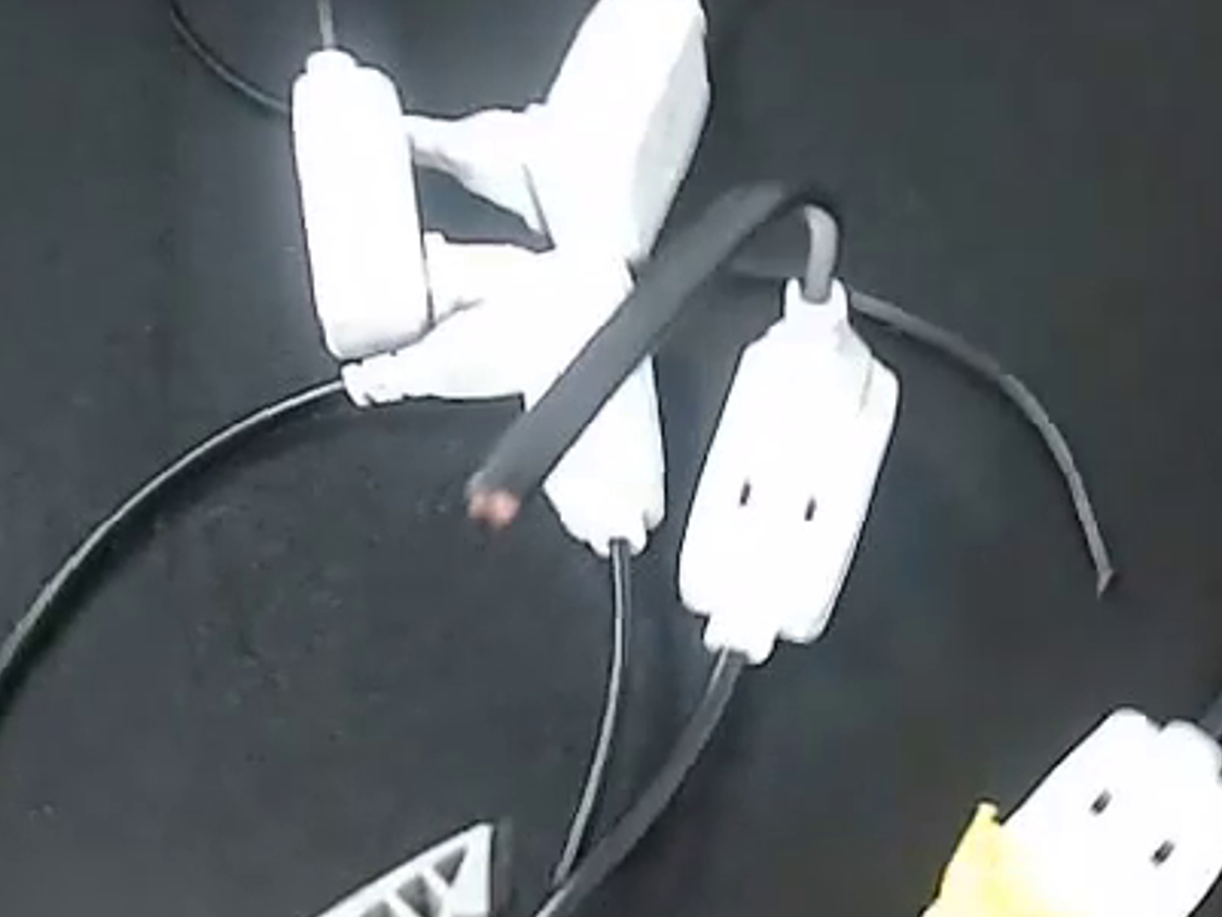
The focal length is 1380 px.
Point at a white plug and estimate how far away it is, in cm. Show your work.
Pixel: (796, 455)
Edges: (732, 651), (846, 307)
Apparent size = √((846 - 732)² + (651 - 307)²) = 362 px
True size ≈ 6.2 cm
Distance = focal length × true size / apparent size = 1380 × 6.2 / 362 = 23.6 cm
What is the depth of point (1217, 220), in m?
0.277
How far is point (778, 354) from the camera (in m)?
0.236
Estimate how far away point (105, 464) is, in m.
0.284
